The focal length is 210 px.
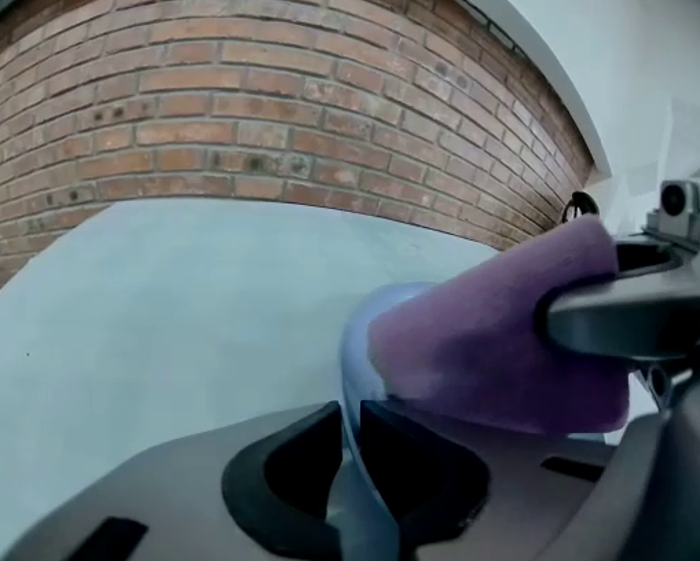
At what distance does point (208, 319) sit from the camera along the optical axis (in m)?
0.148

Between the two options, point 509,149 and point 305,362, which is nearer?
point 305,362

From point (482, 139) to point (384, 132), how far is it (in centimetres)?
32.4

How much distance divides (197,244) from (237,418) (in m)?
0.236

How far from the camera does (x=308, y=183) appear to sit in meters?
0.464

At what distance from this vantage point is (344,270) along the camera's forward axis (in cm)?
26.7

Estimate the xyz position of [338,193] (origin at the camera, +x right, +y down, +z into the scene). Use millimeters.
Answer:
(-27, -216, 497)

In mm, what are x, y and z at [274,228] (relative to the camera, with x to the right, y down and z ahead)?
(-124, -86, 330)

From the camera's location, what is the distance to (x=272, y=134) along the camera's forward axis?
1.256 feet

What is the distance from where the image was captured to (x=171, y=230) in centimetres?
25.6

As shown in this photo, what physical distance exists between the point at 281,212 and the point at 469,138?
0.561m

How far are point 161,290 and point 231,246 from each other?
0.363ft

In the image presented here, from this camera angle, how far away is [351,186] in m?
0.496

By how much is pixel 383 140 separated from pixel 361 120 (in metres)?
0.072

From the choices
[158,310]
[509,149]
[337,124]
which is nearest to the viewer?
[158,310]

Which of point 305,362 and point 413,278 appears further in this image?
point 413,278

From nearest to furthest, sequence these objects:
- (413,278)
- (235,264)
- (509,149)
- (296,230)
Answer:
(235,264)
(413,278)
(296,230)
(509,149)

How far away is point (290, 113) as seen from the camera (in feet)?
1.213

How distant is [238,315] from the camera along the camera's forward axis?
16.1 centimetres

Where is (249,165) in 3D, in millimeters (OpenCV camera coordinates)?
(-217, -254, 403)

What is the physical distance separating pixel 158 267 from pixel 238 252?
0.314 ft

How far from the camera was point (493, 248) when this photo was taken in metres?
0.766

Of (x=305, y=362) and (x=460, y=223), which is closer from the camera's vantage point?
(x=305, y=362)
